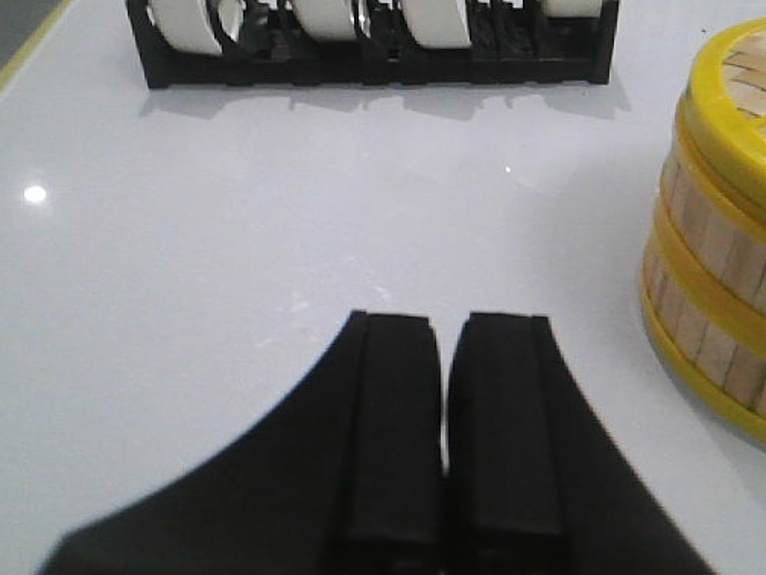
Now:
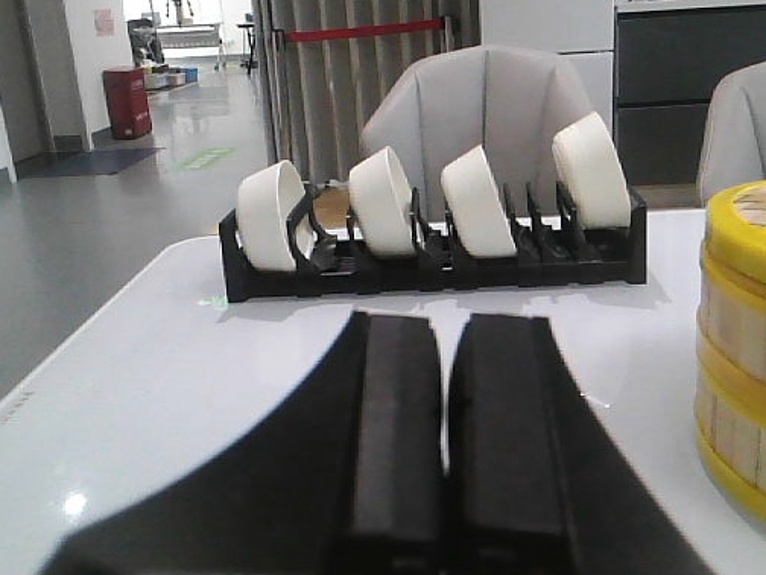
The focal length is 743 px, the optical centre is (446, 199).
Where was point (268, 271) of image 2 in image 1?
[190, 53]
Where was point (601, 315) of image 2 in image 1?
[556, 125]
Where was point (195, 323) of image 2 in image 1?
[112, 116]
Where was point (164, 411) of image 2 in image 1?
[85, 238]
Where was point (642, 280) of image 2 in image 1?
[604, 80]
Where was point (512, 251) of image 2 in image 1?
[466, 44]
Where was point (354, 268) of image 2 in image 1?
[289, 54]
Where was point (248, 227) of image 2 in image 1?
[160, 0]
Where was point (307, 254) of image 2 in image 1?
[234, 33]
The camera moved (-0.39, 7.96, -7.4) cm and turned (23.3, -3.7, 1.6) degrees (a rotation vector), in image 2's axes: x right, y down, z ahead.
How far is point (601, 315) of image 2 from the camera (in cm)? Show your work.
In image 1: (556, 125)
Lens distortion: small
Corrected for the turn = (556, 125) rotated by (-23.3, 3.7, -1.6) degrees = (614, 432)
Disparity in y = 432 - 315 = 117 px
Pixels from centre = 432 - 199 = 233 px
Depth = (focal length * move down - pixels from centre * move ahead) / disparity = (743 * 7.96 - 233 * (-7.4)) / 117 = (5914.28 - (-1724.2)) / 117 = 7638.48 / 117 = 65.3 cm
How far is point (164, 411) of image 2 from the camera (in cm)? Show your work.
In image 1: (85, 238)
Lens distortion: small
Corrected for the turn = (85, 238) rotated by (-23.3, 3.7, -1.6) degrees = (112, 571)
Disparity in y = 571 - 411 = 160 px
Pixels from centre = 571 - 199 = 372 px
Depth = (focal length * move down - pixels from centre * move ahead) / disparity = (743 * 7.96 - 372 * (-7.4)) / 160 = (5914.28 - (-2752.8)) / 160 = 8667.08 / 160 = 54.2 cm
